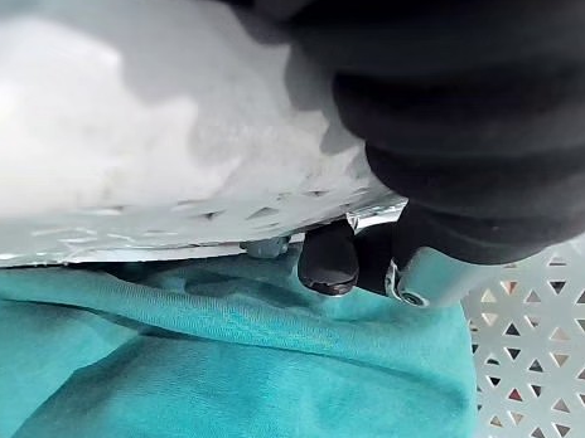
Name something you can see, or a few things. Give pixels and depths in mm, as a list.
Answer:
- teal cloth [165, 415]: 102 mm

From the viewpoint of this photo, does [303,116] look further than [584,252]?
No

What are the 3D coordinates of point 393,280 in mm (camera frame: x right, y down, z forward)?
(27, 17, 103)

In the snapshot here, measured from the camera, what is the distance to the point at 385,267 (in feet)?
0.353

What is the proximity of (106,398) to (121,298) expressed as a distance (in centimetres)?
2.6

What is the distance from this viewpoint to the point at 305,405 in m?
0.111

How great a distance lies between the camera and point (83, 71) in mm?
43

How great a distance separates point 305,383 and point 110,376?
2.17 inches

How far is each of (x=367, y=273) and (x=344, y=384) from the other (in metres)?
0.036

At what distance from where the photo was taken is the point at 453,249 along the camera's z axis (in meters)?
0.081

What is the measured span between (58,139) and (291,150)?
0.109 ft

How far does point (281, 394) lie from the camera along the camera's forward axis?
0.109m

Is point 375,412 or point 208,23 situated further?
point 375,412

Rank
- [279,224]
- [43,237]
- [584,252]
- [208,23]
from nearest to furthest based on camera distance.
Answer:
[208,23] → [43,237] → [279,224] → [584,252]

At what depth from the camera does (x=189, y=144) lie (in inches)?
2.18

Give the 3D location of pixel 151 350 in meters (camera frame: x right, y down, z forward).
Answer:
(-0.040, 0.038, 0.107)

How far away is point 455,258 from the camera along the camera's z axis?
0.270 ft

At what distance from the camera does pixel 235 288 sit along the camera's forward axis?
0.119 m
